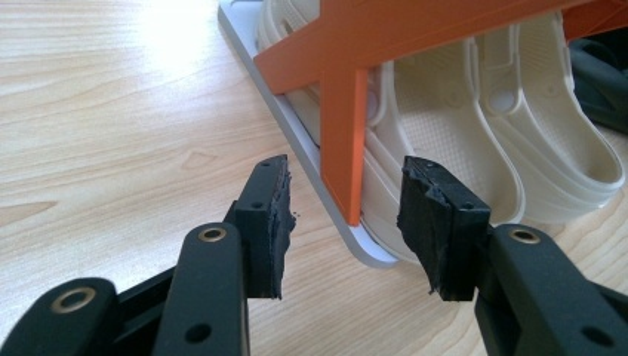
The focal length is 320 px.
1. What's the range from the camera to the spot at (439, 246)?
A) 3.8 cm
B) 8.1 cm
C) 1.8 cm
B)
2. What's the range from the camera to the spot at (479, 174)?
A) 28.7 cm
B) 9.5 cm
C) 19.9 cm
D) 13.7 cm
C)
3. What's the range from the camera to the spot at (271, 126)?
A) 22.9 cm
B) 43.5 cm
A)
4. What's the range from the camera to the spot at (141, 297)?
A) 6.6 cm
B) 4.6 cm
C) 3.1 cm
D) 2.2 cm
A)
